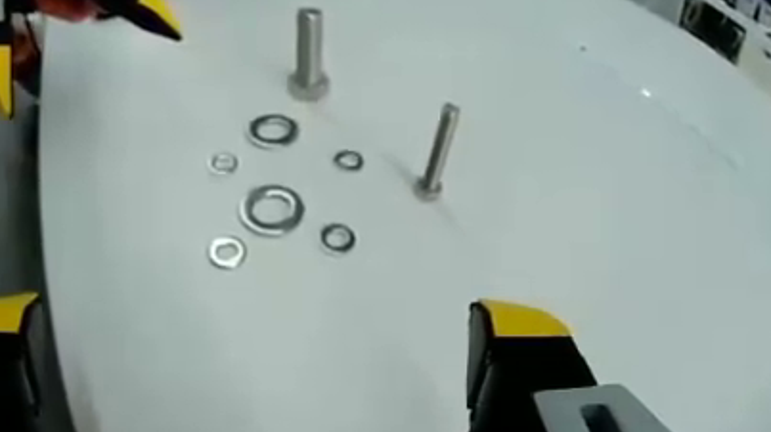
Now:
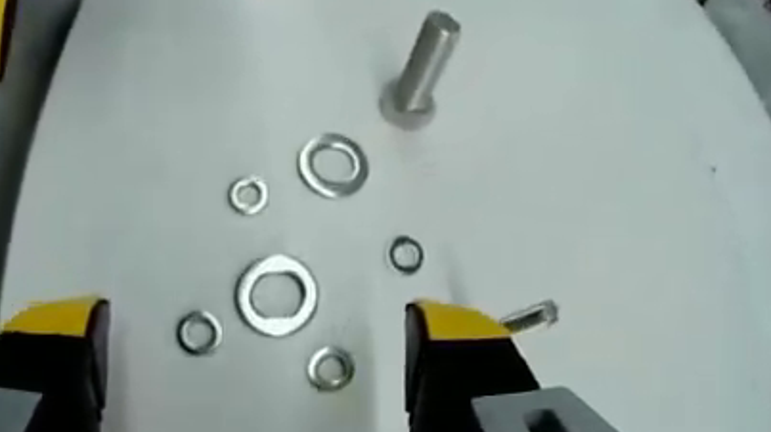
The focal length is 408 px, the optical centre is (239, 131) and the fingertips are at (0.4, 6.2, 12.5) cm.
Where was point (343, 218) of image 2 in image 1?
[294, 155]
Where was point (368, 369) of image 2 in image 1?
[360, 231]
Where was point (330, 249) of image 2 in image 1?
[293, 174]
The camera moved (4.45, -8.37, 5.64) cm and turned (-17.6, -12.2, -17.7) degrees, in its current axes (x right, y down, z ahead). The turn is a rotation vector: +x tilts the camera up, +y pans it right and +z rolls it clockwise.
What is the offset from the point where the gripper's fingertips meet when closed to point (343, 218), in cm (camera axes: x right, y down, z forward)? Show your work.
Match in image 1: (294, 155)
Lens distortion: small
Corrected for the turn = (294, 155) rotated by (17.6, 12.2, 17.7) degrees = (398, 58)
Shift in y = 58 - 218 = -160 px
Pixels from centre = 58 - 131 = -73 px
Depth = (focal length * move down - pixels from centre * move ahead) / shift = (408 * (-8.37) - (-73) * 5.64) / (-160) = (-3414.96 - (-411.72)) / (-160) = -3003.24 / (-160) = 18.8 cm
Right of the camera ≈ 5.0 cm
Down from the camera ≈ 4.2 cm
From the fingertips = (right, down, depth) - fingertips = (5.0, 4.2, 18.8) - (0.4, 6.2, 12.5) = (4.6, -2.0, 6.3) cm
Between the fingers? no
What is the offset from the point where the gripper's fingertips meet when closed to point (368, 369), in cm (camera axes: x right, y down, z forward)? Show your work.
Match in image 1: (360, 231)
Lens distortion: too large to triangulate
Depth by eye ≈ 14.3 cm
Right of the camera ≈ 5.4 cm
Down from the camera ≈ 10.0 cm
From the fingertips = (right, down, depth) - fingertips = (5.4, 10.0, 14.3) - (0.4, 6.2, 12.5) = (5.0, 3.8, 1.8) cm
Between the fingers? no
